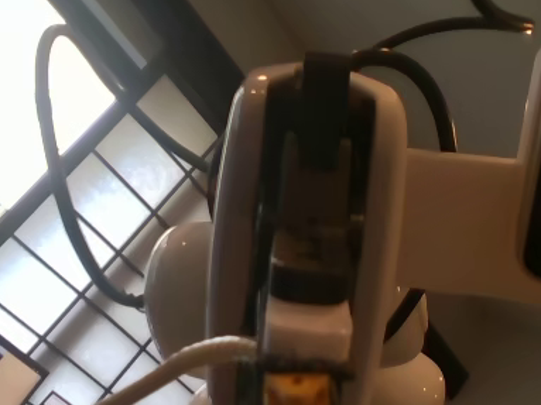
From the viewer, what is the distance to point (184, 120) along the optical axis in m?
2.47

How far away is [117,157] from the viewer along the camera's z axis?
100.51 inches

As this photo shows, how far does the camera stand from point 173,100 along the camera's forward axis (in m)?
2.44

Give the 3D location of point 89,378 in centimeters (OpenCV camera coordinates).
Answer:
(-53.4, 52.4, 257.4)

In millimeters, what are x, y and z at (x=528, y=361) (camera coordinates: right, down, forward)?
(1021, 630, 3341)

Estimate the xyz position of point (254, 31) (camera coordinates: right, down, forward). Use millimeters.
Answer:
(-43, -491, 2516)

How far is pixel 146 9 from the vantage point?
231.6 centimetres

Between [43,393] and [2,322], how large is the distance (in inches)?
9.43

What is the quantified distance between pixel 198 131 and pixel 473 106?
78.6 cm

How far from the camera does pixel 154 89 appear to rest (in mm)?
2414

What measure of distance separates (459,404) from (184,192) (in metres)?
1.49

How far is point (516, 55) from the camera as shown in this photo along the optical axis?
215.3 cm

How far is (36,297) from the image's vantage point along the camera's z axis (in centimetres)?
245.8

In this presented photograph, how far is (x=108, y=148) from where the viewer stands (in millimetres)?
2535

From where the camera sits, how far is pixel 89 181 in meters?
2.50

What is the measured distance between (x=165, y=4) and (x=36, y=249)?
0.76m
